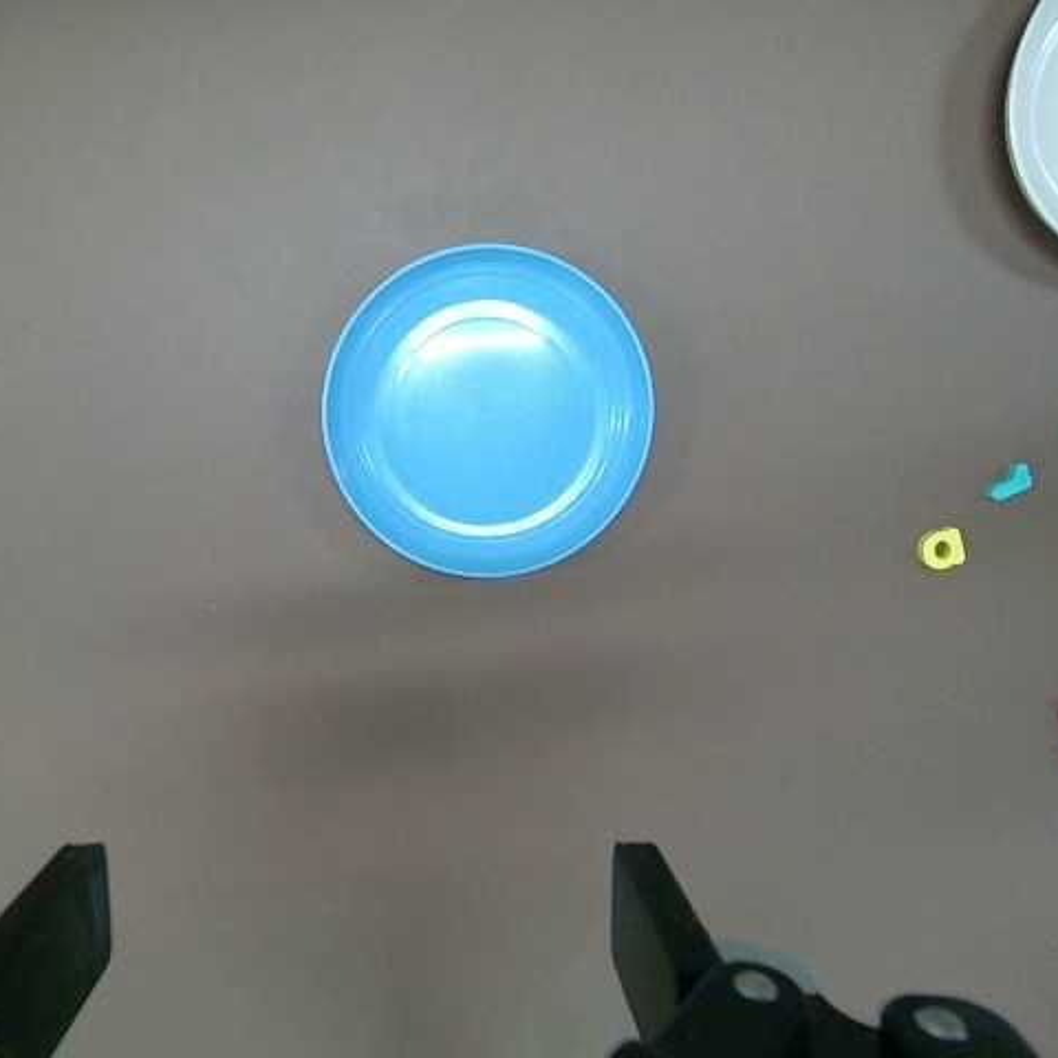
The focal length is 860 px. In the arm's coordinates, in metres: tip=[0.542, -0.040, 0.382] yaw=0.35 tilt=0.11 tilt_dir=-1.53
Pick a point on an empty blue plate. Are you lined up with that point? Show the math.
Empty blue plate: at (490, 411)
Spot straight below the gripper: (419, 523)
Gap right in the image ≈ 0.044 m
Gap up in the image ≈ 0.068 m
Image right, in the arm's axes = (cos(yaw), sin(yaw)) = (cos(0.35), sin(0.35)) = (0.939, 0.343)
Image up, in the arm's axes = (-sin(yaw), cos(yaw)) = (-0.343, 0.939)
Move = gap right * image right + gap up * image up = 0.044 * (0.939, 0.343) + 0.068 * (-0.343, 0.939) = (0.018, 0.079) m
New position = tip + move = (0.542, -0.040) + (0.018, 0.079) = (0.560, 0.039) m
Distance to move = sqrt(0.018^2 + 0.079^2) = 0.081 m
Lined up (within 0.02 m)? 0.081 >= 0.02, so no
